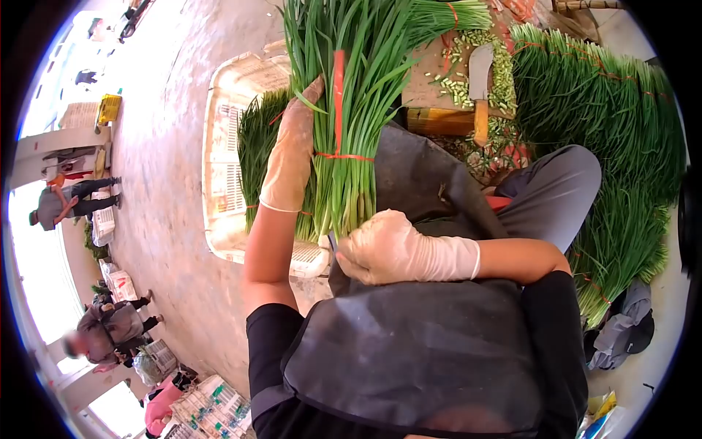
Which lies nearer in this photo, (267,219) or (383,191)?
(267,219)

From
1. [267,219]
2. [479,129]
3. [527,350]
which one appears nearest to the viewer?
[527,350]

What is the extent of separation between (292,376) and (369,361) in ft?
0.253

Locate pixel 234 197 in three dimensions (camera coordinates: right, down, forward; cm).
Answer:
(-45.9, -9.5, 77.1)

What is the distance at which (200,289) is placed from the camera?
1334 mm

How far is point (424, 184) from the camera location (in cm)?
43.5

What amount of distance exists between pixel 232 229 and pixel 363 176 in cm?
64.7

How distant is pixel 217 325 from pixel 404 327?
1.790 metres

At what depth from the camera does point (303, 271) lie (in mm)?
577

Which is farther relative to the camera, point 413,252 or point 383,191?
point 383,191

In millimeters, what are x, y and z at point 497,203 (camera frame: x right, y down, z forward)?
(345, -47, 457)

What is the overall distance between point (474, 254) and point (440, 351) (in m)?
0.126

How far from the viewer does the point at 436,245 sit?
254mm

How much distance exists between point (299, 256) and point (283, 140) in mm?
447

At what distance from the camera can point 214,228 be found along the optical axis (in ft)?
2.191

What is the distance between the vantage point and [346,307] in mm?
246

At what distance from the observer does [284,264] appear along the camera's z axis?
36.1 centimetres

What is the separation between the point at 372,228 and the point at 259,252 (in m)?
0.183

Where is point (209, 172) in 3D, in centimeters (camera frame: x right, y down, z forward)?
(-48.3, -16.8, 62.5)

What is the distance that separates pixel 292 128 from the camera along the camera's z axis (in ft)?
0.852

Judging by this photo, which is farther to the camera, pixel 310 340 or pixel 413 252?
pixel 413 252

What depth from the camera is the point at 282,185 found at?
0.280 metres

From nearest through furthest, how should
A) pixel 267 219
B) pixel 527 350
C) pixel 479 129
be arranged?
pixel 527 350 < pixel 267 219 < pixel 479 129
